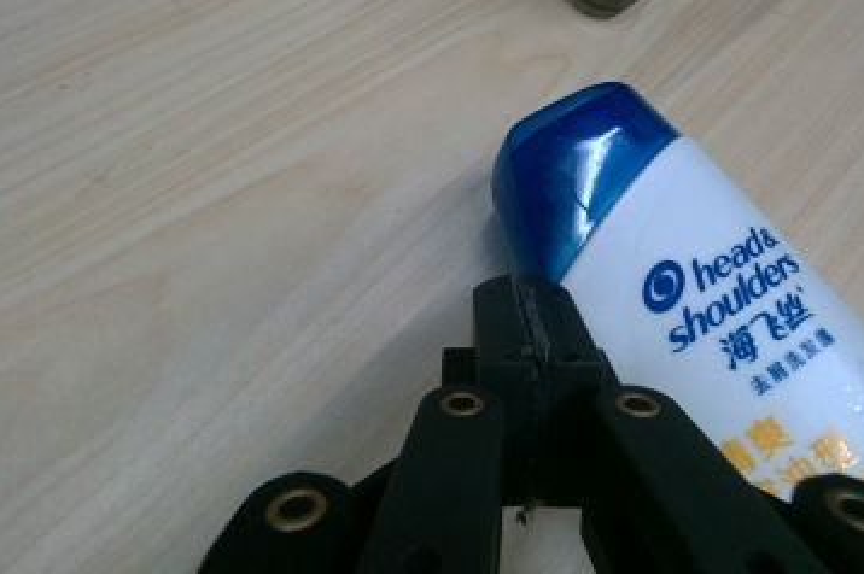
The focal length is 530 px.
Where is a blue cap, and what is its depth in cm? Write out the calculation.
Pixel: (578, 148)
Edge pixels: (507, 240), (629, 90)
Size in the image = √((629 − 507)² + (240 − 90)²) = 193 px
Real size ≈ 3.7 cm
Distance = focal length × real size ÷ size in the image = 530 × 3.7 ÷ 193 = 10.2 cm
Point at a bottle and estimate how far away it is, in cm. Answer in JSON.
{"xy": [720, 326], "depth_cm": 10.8}
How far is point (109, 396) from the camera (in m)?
0.109
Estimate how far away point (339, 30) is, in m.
0.160
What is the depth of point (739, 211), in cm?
11.5
